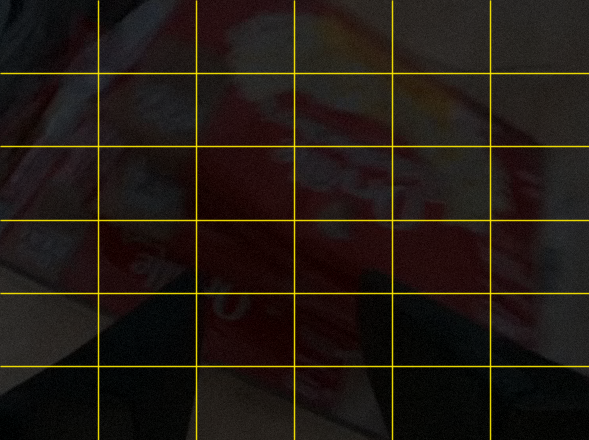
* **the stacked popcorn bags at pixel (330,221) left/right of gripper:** Right.
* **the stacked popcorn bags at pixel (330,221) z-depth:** 6.3 in.
